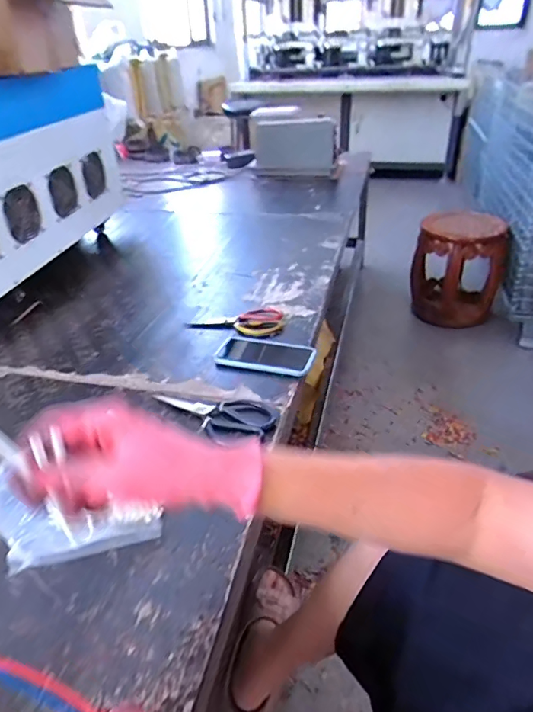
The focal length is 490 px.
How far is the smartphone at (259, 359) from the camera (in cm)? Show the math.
Edges: (217, 350), (312, 364)
True size parallel to the image plane ≈ 17.1 cm
Size in pixels = sqrt((312 - 217)^2 + (364 - 350)^2) = 96 px
Depth = focal length * true size / size in pixels = 490 * 17.1 / 96 = 87.3 cm
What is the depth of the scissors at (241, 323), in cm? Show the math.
Edges: (189, 328), (282, 311)
True size parallel to the image plane ≈ 18.8 cm
Size in pixels = sqrt((282 - 189)^2 + (328 - 311)^2) = 95 px
Depth = focal length * true size / size in pixels = 490 * 18.8 / 95 = 97.0 cm
